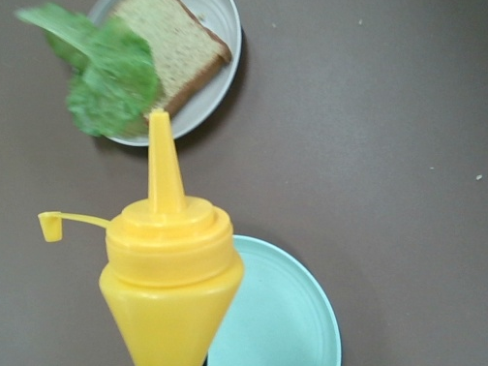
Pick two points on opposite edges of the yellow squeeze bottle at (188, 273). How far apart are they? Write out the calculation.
Actual size: about 3.9 cm
Opposite edges: (112, 313), (234, 250)
Size in the image = sqrt((234 - 112)^2 + (313 - 250)^2) = 137 px
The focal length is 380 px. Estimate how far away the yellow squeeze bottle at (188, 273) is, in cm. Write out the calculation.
Depth = focal length * actual size / size in the image = 380 * 3.9 / 137 = 10.8 cm
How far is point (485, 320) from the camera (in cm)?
29.8
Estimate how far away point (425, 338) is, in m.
0.311
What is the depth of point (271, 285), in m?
0.350
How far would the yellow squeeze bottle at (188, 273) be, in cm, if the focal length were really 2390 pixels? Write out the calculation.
Depth = focal length * actual size / size in the image = 2390 * 3.9 / 137 = 68.0 cm
